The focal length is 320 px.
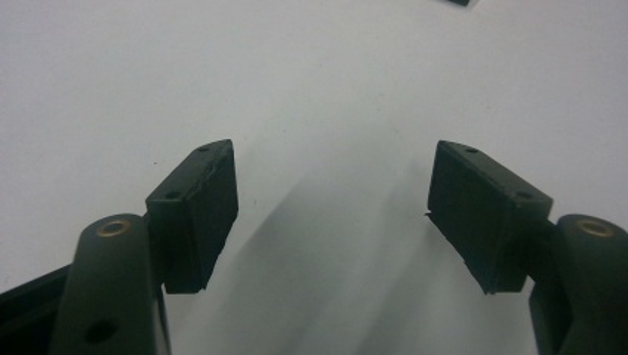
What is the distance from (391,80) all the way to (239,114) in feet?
0.22

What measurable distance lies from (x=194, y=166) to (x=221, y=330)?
54 millimetres

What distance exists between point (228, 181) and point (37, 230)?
3.53 inches

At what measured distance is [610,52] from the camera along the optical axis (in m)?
0.13

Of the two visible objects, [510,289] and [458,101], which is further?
[458,101]

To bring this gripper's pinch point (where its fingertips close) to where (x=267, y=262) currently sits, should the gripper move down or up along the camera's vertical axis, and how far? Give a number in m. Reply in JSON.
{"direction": "down", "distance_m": 0.033}

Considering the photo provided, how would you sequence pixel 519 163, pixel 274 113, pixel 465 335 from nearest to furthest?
pixel 465 335 < pixel 519 163 < pixel 274 113

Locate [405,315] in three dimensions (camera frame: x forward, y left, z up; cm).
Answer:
(9.7, -2.8, -4.2)

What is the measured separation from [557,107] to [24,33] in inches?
10.65

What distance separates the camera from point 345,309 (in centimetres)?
10.0

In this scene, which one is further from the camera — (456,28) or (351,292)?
(456,28)

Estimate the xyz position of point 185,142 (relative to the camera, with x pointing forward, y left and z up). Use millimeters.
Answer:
(136, 54, 15)

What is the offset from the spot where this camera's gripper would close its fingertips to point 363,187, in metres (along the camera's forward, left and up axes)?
(0.010, -0.013, -0.008)

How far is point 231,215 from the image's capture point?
10.0 centimetres

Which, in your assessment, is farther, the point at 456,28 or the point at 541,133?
the point at 456,28

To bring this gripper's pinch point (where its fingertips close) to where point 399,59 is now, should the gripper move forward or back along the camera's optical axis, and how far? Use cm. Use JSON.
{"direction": "forward", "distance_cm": 3.6}

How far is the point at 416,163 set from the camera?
0.394ft

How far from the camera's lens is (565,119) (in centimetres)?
12.2

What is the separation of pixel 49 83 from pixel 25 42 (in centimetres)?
4.2

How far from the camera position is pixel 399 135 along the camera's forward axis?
0.13 metres

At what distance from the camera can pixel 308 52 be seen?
0.496 ft

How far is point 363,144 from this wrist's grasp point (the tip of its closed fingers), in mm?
25

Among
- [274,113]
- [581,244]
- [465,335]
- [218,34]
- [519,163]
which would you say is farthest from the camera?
[218,34]

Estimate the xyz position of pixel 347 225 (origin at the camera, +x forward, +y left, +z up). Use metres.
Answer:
(0.112, -0.012, -0.017)

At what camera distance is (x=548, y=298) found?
0.06m

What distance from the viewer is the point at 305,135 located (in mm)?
131

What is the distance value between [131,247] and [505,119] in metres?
0.13
